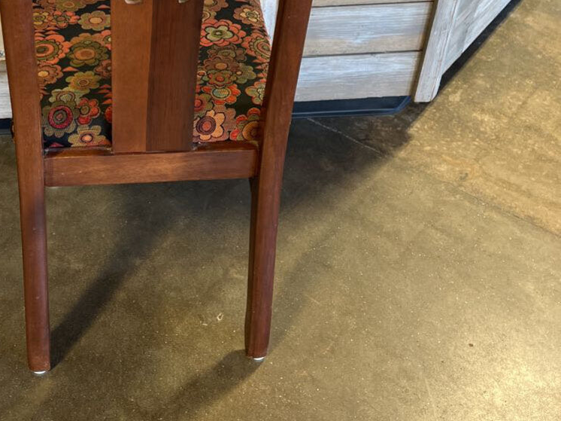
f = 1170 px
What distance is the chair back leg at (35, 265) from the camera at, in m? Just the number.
1.887
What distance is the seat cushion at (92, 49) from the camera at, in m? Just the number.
1.916
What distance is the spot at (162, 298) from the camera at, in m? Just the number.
2.132
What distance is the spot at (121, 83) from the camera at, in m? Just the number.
1.697
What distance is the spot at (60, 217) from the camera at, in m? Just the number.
2.314
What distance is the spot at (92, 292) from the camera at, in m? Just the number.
2.143
